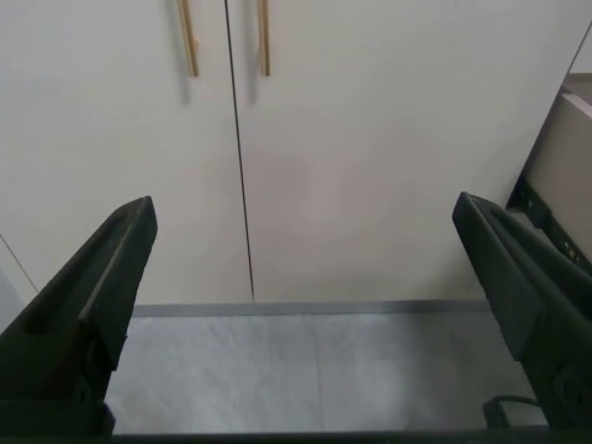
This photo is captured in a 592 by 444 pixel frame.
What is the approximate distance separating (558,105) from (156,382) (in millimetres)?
841

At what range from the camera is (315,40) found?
46.8cm

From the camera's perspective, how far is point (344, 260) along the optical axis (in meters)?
0.735

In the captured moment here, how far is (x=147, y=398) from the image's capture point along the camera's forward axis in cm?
77.2

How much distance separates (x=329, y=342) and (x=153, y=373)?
376 millimetres

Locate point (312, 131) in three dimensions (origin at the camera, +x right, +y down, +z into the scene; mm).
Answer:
(23, -123, 550)

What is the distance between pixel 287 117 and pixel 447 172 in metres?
0.255

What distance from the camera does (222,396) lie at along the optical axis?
78.2 centimetres

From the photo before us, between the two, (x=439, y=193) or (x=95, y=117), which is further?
(x=439, y=193)

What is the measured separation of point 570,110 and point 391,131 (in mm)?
232

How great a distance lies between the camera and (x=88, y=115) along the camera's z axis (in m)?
0.510

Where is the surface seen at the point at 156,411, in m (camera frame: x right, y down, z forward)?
(-0.271, 0.367, 0.758)

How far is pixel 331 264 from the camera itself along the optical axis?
2.431 feet

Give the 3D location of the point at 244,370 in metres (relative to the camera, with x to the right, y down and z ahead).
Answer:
(-0.106, 0.307, 0.821)

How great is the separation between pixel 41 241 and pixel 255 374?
1.558 ft

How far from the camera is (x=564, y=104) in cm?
54.9

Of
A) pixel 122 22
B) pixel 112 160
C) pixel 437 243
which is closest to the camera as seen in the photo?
pixel 122 22

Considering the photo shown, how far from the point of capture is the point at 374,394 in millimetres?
789

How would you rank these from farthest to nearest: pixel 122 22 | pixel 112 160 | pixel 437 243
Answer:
pixel 437 243 → pixel 112 160 → pixel 122 22

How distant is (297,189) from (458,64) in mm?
269

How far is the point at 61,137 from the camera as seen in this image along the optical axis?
528 mm

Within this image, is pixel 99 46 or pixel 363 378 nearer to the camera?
pixel 99 46

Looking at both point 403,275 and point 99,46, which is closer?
point 99,46
